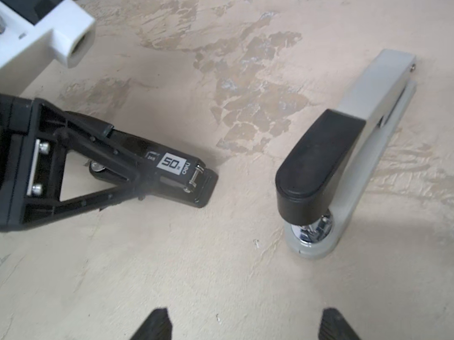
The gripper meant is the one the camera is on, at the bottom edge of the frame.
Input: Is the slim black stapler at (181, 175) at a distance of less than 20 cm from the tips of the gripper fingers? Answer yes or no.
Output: yes
